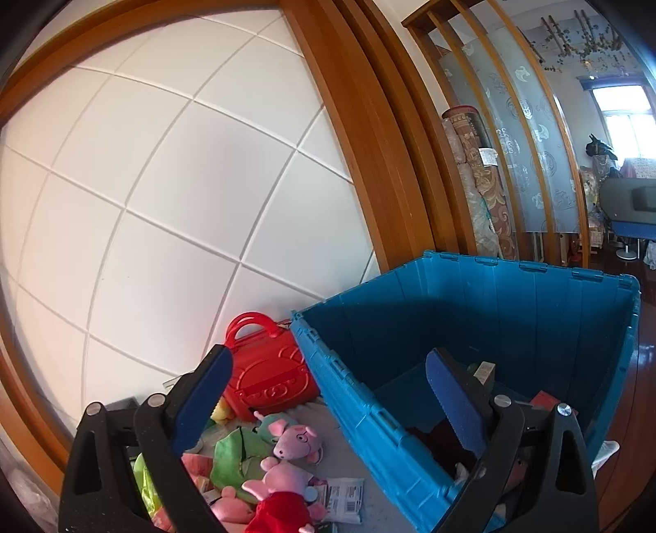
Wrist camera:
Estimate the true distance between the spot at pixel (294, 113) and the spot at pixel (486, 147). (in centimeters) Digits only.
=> 92.2
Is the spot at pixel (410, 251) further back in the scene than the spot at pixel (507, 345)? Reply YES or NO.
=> YES.
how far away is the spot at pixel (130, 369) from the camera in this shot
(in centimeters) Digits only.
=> 59.4
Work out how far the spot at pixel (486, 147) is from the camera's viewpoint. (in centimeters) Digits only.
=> 93.4
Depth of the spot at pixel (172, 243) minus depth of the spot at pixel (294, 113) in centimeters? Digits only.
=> -10.9
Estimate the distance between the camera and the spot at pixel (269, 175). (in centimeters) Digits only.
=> 74.4
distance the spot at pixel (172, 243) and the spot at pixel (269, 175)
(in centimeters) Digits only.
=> 36.7
